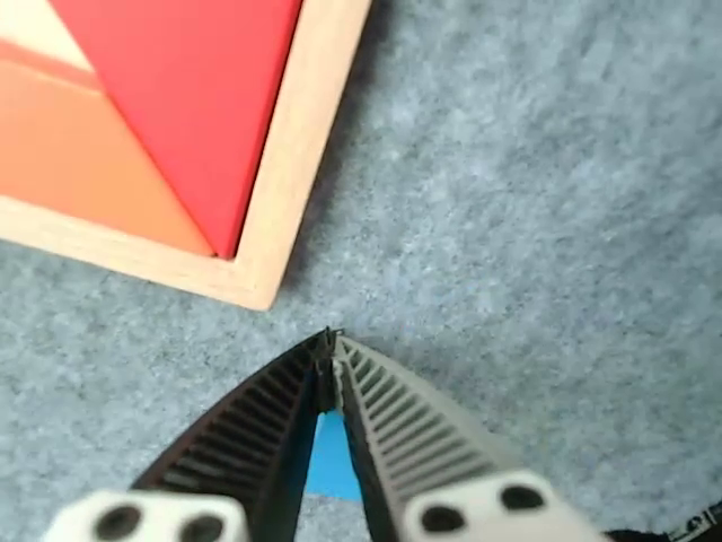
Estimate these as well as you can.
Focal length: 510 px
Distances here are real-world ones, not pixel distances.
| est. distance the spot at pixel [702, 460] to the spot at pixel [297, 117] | 14.1 centimetres |
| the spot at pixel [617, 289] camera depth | 11.4 centimetres |
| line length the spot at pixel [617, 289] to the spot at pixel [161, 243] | 9.7 centimetres |
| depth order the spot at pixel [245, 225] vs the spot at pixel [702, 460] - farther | the spot at pixel [702, 460] |
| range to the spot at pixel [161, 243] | 9.9 centimetres |
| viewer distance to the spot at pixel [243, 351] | 12.2 centimetres |
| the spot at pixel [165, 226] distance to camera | 9.6 centimetres |
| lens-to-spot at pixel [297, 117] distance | 8.8 centimetres |
